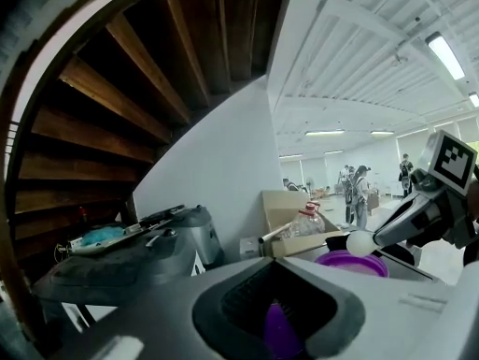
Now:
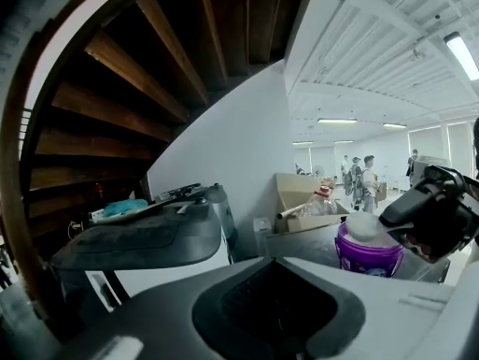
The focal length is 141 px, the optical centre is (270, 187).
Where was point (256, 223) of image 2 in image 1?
[242, 245]
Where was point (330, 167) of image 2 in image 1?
[321, 178]
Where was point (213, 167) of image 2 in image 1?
[198, 186]
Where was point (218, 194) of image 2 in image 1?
[199, 216]
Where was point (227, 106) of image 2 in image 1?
[210, 124]
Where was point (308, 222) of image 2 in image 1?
[293, 244]
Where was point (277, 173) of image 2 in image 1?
[264, 190]
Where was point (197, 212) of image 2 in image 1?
[163, 247]
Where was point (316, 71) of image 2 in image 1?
[300, 85]
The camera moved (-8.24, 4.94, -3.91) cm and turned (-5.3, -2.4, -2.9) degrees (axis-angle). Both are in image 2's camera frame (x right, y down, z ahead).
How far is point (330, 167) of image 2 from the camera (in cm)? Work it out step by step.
In image 1: (321, 178)
Lens distortion: small
With the camera's turn undone = (321, 178) rotated by (5.3, 2.4, 2.9) degrees = (329, 167)
Disparity in x = 329 - 330 = -1 px, too small to triangulate
Depth ≈ 451.1 cm
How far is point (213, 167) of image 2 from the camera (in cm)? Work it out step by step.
In image 1: (198, 186)
Lens distortion: small
With the camera's turn undone = (198, 186) rotated by (5.3, 2.4, 2.9) degrees = (205, 170)
Disparity in x = 205 - 213 = -8 px, too small to triangulate
Depth ≈ 140.7 cm
